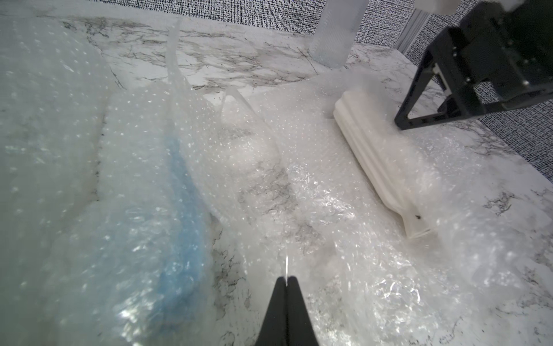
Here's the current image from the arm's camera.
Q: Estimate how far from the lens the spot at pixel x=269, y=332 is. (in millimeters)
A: 62 millimeters
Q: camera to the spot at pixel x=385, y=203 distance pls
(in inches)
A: 9 inches
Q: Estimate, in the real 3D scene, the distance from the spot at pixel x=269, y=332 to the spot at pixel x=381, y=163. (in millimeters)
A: 205 millimeters
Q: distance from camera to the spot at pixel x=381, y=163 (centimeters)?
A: 22 centimeters
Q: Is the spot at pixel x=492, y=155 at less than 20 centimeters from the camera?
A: nope
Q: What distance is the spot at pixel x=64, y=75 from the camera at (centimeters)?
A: 14 centimeters
